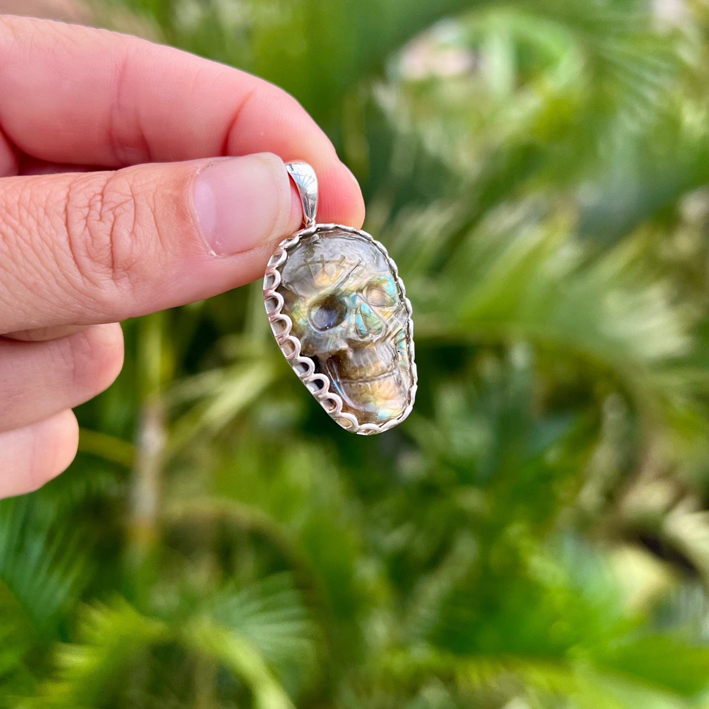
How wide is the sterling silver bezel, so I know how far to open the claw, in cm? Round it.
2 cm

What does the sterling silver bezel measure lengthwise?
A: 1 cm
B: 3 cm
B

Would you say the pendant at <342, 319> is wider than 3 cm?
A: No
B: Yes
A

